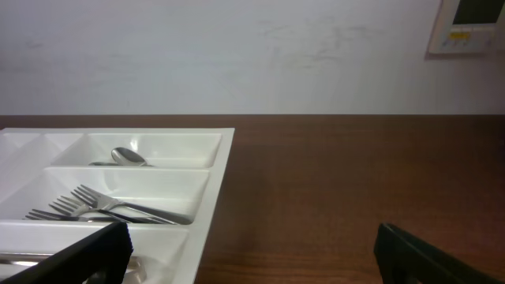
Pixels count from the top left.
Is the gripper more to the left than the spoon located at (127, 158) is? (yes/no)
No.
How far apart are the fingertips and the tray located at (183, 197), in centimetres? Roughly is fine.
About 28 centimetres.
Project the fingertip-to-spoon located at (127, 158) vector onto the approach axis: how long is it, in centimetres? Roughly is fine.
About 31 centimetres.
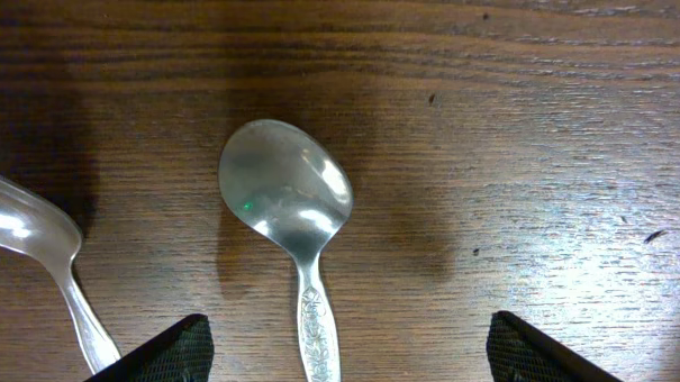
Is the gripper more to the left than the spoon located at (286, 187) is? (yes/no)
No.
